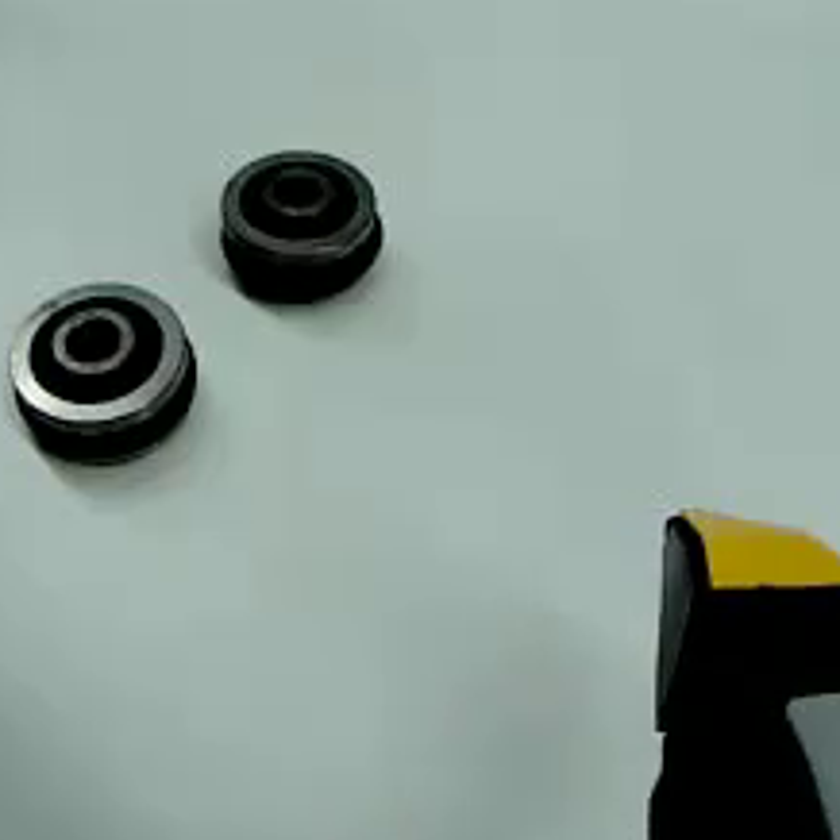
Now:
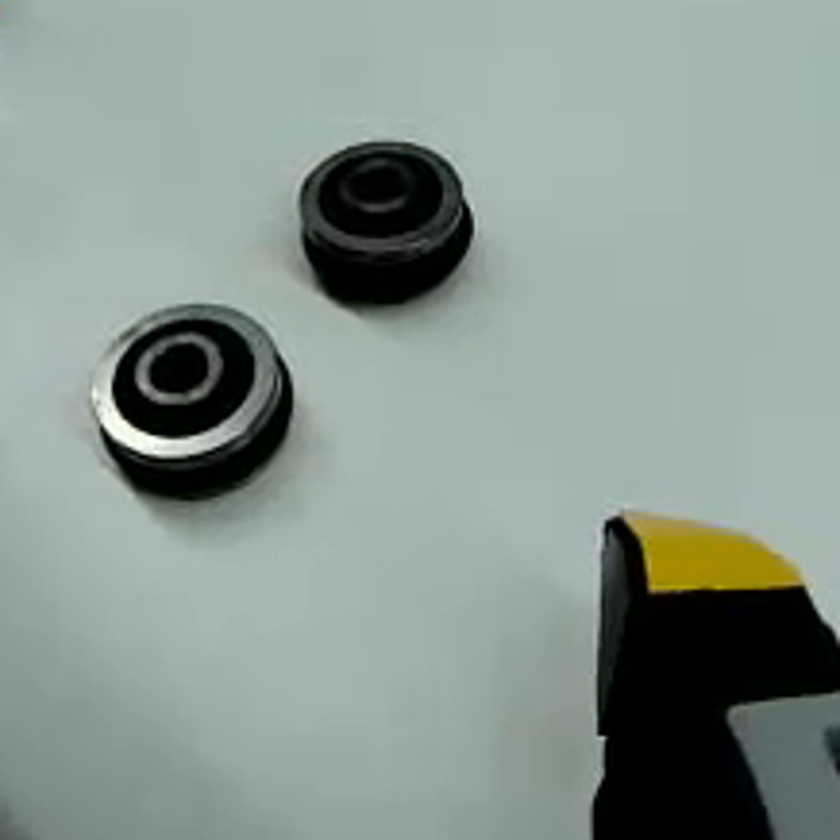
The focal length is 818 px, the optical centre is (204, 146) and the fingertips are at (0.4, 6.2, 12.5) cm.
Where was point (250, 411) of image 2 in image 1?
[154, 387]
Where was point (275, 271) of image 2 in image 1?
[192, 263]
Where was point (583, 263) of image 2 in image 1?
[492, 277]
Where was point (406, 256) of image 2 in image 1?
[317, 259]
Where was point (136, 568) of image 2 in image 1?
[36, 523]
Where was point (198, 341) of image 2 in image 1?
[113, 317]
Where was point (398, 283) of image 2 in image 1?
[308, 283]
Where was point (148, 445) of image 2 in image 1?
[55, 407]
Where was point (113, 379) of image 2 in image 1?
[31, 344]
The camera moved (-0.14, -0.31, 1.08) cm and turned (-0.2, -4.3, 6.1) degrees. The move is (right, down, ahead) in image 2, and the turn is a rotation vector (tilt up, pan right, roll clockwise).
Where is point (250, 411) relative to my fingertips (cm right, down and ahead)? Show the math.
Match in image 1: (154, 387)
Lens distortion: too large to triangulate
Depth by eye ≈ 16.1 cm
Right of the camera ≈ 0.9 cm
Down from the camera ≈ 5.4 cm
From the fingertips = (right, down, depth) - fingertips = (0.9, 5.4, 16.1) - (0.4, 6.2, 12.5) = (0.5, -0.8, 3.6) cm
Is that point where the fingertips would close? no
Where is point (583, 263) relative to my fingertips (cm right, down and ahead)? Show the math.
Match in image 1: (492, 277)
Lens distortion: too large to triangulate
Depth by eye ≈ 19.3 cm
Right of the camera ≈ 9.7 cm
Down from the camera ≈ 3.0 cm
From the fingertips = (right, down, depth) - fingertips = (9.7, 3.0, 19.3) - (0.4, 6.2, 12.5) = (9.3, -3.2, 6.8) cm
Is that point where the fingertips would close? no
